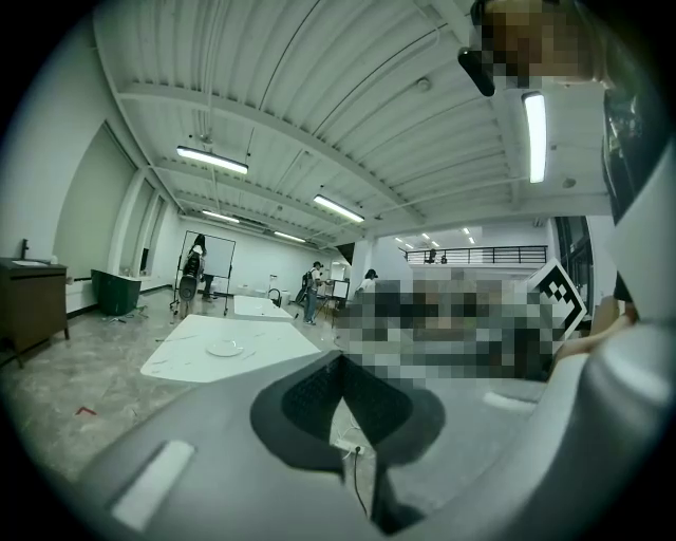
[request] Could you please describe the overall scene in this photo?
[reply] This is a wide fisheye view of a large indoor room with a white ribbed ceiling, long bright lights and a grey floor. A white table with a plate on it stands in the middle, and several people are further back in the room. Grey and black parts of the gripper fill the foreground, and some areas of the image are pixelated.
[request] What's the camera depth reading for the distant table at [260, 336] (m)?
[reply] 0.79
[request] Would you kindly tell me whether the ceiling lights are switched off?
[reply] No, they are on.
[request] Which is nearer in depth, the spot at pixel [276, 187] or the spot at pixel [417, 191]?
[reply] spot at pixel [417, 191]
